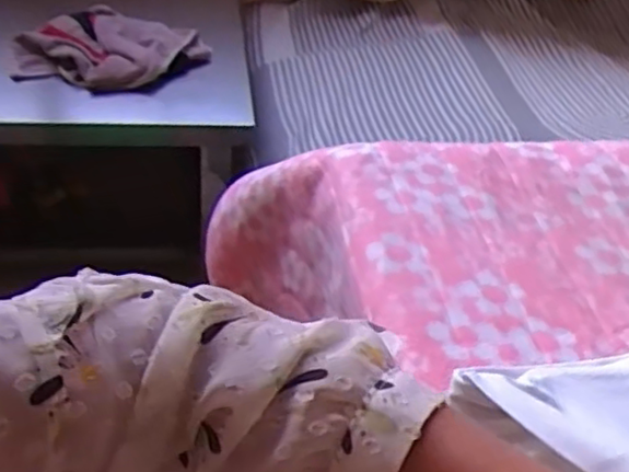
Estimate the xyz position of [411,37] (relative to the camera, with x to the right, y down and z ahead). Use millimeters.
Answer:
(198, -403, 1510)

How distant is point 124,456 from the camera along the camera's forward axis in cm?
30.4

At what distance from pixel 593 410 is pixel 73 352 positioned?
9.61 inches

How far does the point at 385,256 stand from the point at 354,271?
0.03 meters

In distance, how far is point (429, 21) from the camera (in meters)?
1.56

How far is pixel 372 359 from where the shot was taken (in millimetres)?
331

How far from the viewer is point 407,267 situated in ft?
1.69

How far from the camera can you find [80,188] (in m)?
1.40

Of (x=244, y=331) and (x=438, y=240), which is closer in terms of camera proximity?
(x=244, y=331)

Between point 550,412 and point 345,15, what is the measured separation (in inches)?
51.89

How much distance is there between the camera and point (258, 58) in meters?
1.37

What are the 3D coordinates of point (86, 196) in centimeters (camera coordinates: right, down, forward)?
(-43.3, -7.5, 141.4)

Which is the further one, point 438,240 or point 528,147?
point 528,147

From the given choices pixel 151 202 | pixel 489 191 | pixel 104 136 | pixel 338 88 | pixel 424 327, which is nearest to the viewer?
pixel 424 327

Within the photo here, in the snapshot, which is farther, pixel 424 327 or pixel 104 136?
pixel 104 136

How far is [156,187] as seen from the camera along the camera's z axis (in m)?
1.38

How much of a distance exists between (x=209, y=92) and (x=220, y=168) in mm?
135

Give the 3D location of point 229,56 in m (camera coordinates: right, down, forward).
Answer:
(-0.148, -0.310, 1.284)

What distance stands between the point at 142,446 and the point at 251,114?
3.151 feet

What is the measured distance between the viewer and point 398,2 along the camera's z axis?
1492mm

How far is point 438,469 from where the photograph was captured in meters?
0.29

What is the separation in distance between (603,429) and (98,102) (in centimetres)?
97.9

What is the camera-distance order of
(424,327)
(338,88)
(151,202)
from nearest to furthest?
(424,327) < (338,88) < (151,202)
